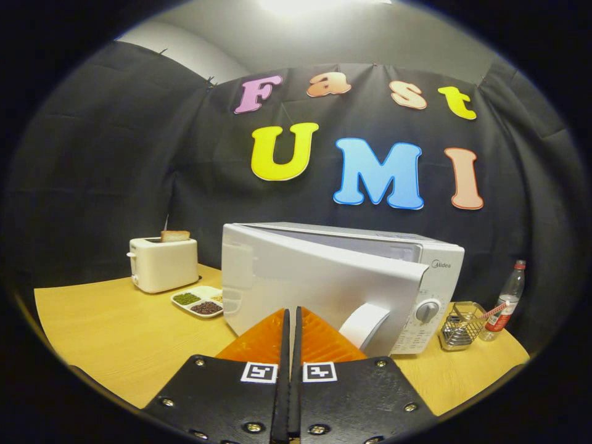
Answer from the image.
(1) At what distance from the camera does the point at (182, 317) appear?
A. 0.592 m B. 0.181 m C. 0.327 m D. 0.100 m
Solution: C.
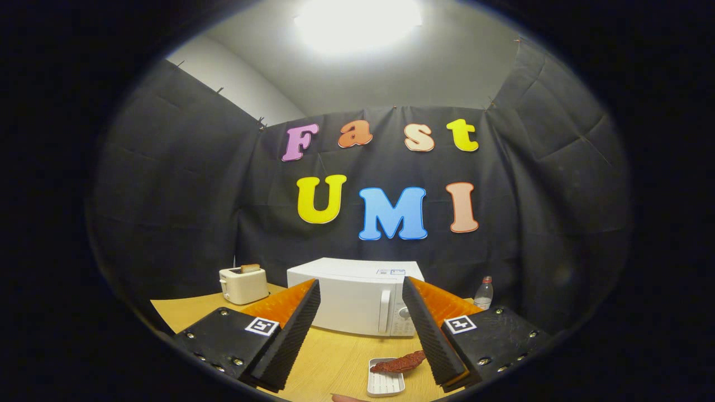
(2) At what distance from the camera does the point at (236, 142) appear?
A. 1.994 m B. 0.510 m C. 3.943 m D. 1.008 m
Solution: D.
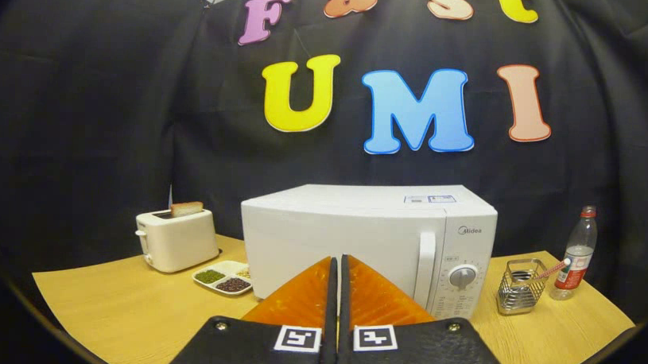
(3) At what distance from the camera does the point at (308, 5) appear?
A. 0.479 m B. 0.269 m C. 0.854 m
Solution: C.
